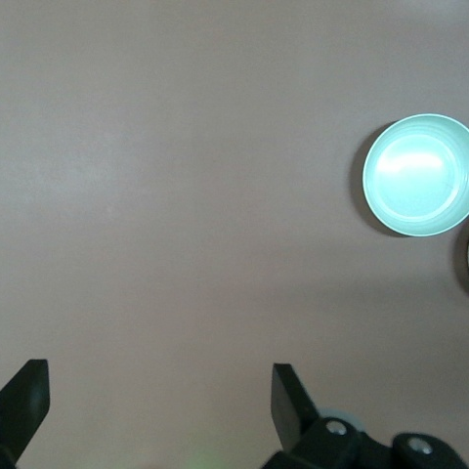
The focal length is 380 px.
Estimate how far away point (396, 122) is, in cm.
63.2
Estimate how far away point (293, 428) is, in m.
0.119
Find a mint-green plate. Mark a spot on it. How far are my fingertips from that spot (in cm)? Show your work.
Where the fingertips would meet: at (161, 381), depth ~ 16.4 cm
Mint-green plate: at (423, 178), depth ~ 63.4 cm
Forward = object depth - fingertip depth = 63.4 - 16.4 = 47.0 cm
Right of the fingertips ~ 41.3 cm
Down from the fingertips ~ -16.4 cm
Total distance = sqrt(forward**2 + right**2 + down**2) = sqrt(47.0**2 + 41.3**2 + (-16.4)**2) = 64.7 cm
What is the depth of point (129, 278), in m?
0.675
